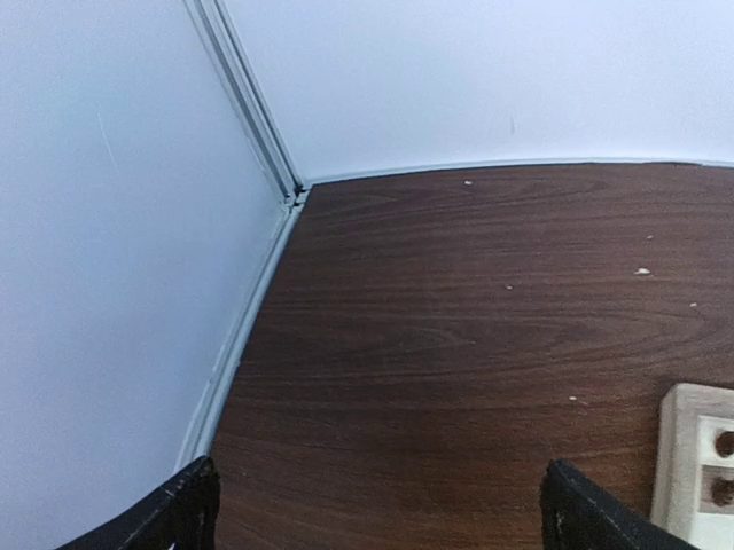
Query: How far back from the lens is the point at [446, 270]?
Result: 0.342 meters
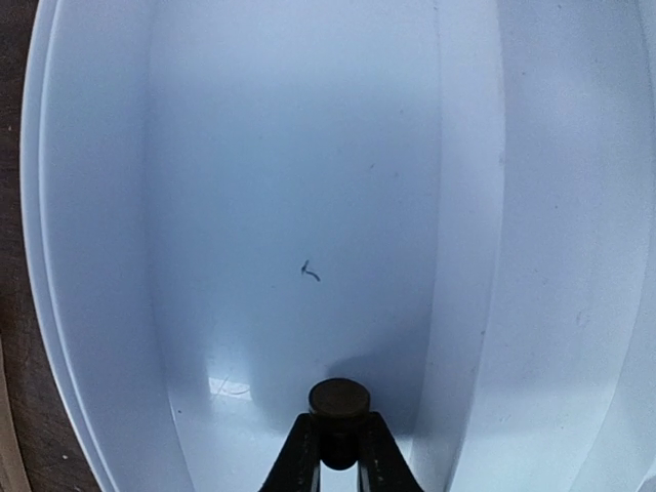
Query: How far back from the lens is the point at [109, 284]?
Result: 0.070 meters
